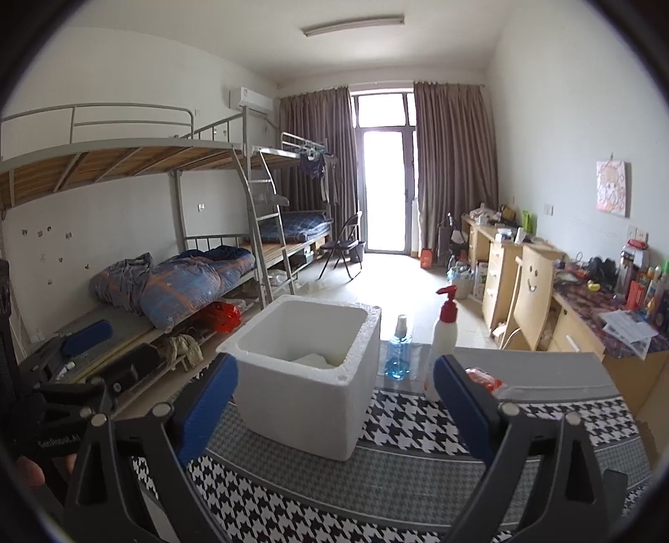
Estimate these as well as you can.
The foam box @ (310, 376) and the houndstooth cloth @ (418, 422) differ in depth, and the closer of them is the foam box.
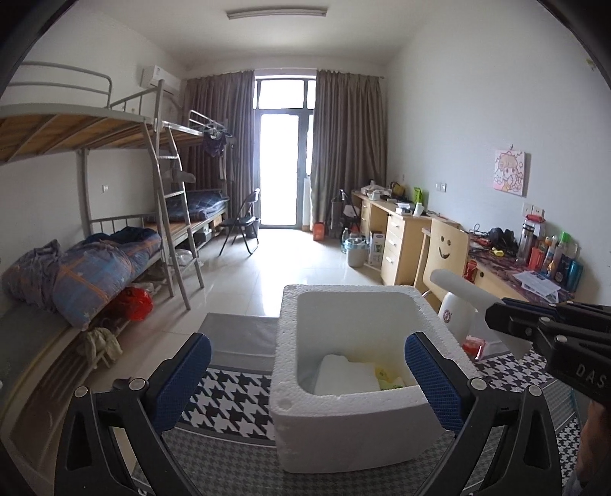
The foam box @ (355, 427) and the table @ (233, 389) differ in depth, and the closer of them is the foam box.
